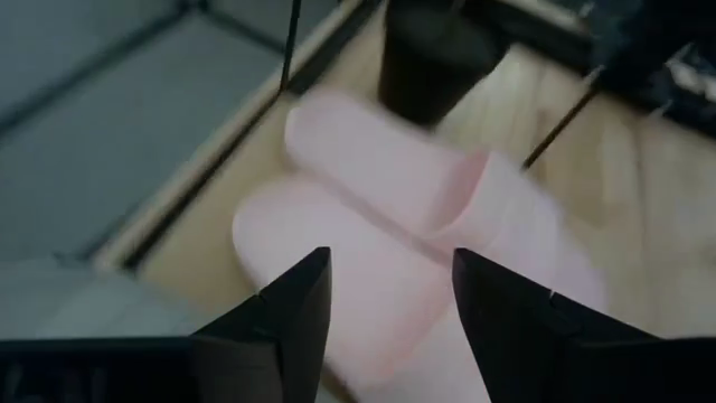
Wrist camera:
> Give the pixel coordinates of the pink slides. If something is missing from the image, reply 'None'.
(425,224)
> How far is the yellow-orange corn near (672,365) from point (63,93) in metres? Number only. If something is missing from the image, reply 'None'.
None
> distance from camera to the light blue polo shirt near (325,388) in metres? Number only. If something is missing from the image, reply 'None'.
None
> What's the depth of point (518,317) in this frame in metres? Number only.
0.070
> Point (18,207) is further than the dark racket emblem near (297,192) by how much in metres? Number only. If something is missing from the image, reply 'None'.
None
